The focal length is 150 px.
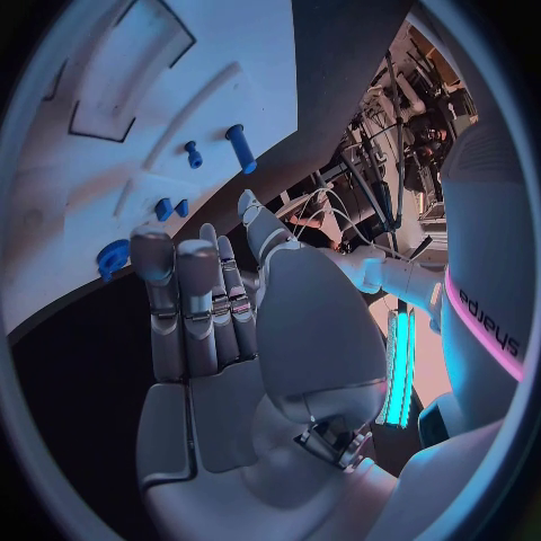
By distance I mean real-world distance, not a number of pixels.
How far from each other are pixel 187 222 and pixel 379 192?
2.417 feet

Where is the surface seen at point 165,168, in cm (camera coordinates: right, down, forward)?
(-10.7, -8.6, 12.5)

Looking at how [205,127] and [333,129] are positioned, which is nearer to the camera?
[205,127]

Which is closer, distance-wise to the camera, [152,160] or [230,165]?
[152,160]

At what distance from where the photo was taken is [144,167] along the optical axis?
0.345 ft

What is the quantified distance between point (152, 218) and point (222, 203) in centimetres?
19.2

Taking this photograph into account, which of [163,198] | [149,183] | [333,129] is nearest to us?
[149,183]

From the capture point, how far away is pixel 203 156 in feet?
0.487

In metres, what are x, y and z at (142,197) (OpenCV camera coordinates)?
(-0.145, -0.068, 0.134)

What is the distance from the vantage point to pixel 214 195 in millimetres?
279

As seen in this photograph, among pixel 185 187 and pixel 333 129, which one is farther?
pixel 333 129

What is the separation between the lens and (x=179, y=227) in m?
0.284

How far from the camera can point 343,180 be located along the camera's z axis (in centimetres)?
126.4

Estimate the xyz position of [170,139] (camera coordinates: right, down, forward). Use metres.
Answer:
(-0.085, -0.093, 0.099)

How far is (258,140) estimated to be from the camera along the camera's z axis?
19.0 centimetres

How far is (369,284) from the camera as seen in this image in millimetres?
390

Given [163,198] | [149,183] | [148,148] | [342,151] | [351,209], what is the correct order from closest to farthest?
[148,148], [149,183], [163,198], [342,151], [351,209]

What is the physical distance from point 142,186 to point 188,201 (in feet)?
0.328

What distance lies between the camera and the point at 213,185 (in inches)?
9.11

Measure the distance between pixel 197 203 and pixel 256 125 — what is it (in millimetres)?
156

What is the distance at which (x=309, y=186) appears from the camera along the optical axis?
1.450m

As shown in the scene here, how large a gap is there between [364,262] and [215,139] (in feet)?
1.393

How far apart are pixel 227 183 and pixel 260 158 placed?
7.4 centimetres
